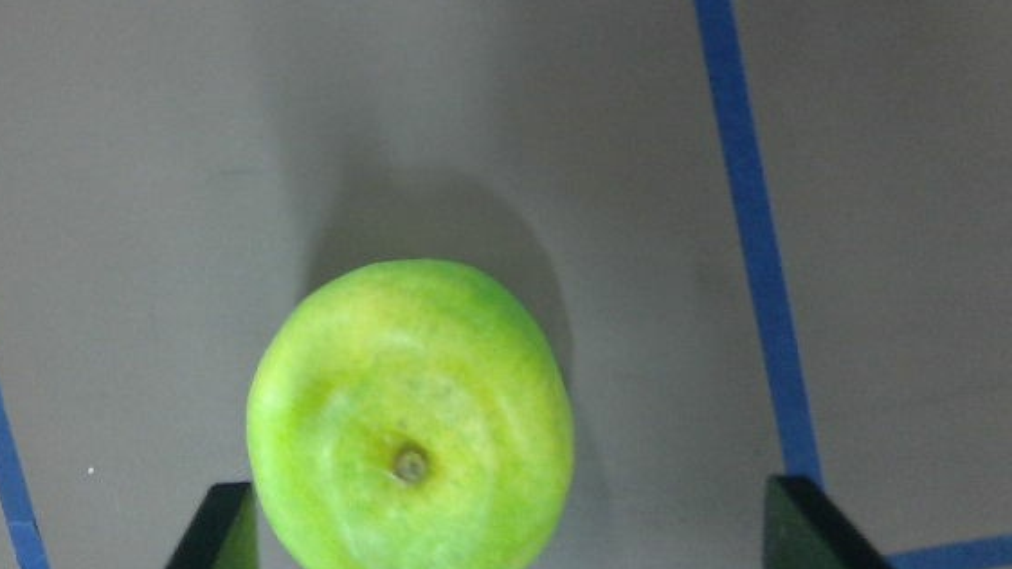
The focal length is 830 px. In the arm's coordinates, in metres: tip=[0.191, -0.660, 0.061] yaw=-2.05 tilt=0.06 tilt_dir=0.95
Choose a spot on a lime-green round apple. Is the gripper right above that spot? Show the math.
Lime-green round apple: pixel (409, 415)
Spot straight below the gripper: (503, 440)
Error right in the picture ≈ -0.022 m
Error up in the picture ≈ 0.007 m
Picture right, in the arm's axes = (cos(yaw), sin(yaw)) = (cos(-2.05), sin(-2.05)) = (-0.461, -0.887)
Picture up, in the arm's axes = (-sin(yaw), cos(yaw)) = (0.887, -0.461)
Move = error right · picture right + error up · picture up = -0.022 · (-0.461, -0.887) + 0.007 · (0.887, -0.461) = (0.016, 0.016) m
Target = tip + move = (0.191, -0.660) + (0.016, 0.016) = (0.207, -0.644) m
Length of the move = √(0.016² + 0.016²) = 0.023 m
Lined up (within 0.02 m)? 0.023 ≥ 0.02, so no
